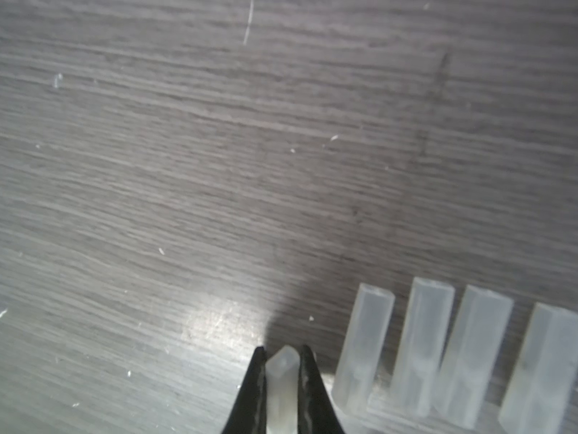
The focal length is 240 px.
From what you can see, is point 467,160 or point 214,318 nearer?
point 467,160

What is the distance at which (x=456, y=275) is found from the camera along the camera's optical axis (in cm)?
8.3

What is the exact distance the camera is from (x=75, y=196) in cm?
10.5

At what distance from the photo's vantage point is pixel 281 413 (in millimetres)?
82

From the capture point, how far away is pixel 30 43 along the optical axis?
9.8 cm

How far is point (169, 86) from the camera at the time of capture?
0.298ft

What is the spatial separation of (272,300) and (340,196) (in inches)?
1.81

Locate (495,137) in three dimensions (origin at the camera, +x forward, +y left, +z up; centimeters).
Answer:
(7.5, -6.3, 2.3)

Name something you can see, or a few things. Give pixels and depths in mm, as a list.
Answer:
- counter (137, 169): 98 mm

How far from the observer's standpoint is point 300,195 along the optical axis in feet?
0.289

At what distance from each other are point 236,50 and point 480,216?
0.097m

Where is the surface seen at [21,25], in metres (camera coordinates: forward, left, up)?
(0.098, 0.110, 0.074)

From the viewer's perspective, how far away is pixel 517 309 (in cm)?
8.1

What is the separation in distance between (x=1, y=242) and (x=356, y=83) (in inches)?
6.97

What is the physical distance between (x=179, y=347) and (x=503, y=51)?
0.154m

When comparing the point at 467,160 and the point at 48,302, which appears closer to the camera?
the point at 467,160

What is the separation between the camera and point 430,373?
86mm

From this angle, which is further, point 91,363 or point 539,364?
point 91,363
